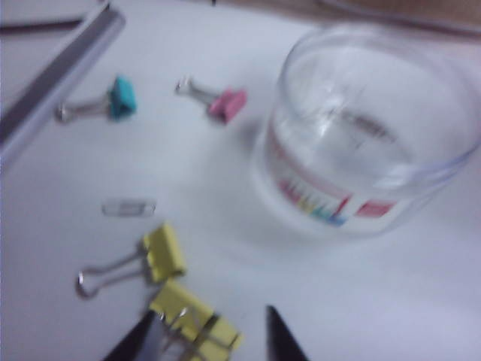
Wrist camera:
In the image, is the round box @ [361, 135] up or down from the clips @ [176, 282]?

up

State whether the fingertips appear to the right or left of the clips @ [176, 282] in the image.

right

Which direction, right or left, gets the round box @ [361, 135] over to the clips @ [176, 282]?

left

